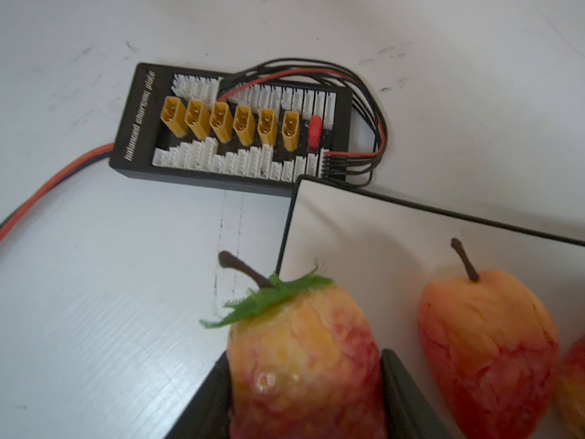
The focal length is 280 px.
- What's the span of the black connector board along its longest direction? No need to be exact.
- approximately 5 inches
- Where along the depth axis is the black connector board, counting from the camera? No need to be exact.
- approximately 7 inches
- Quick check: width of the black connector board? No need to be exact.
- approximately 2 inches
